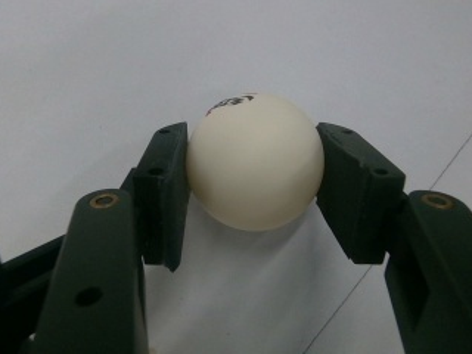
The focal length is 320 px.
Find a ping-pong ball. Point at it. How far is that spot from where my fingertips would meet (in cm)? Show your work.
Where the fingertips would meet: at (245, 163), depth ≈ 10.8 cm
Ping-pong ball: at (254, 158), depth ≈ 8.4 cm
Forward = object depth - fingertip depth = 8.4 - 10.8 = -2.4 cm
Right of the fingertips ≈ 0.1 cm
Down from the fingertips ≈ 0.0 cm
Straight-line distance = sqrt(forward^2 + right^2 + down^2) = sqrt((-2.4)^2 + 0.1^2 + 0.0^2) = 2.4 cm
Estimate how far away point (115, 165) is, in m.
0.11
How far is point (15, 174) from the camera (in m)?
0.11
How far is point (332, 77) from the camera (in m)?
0.13
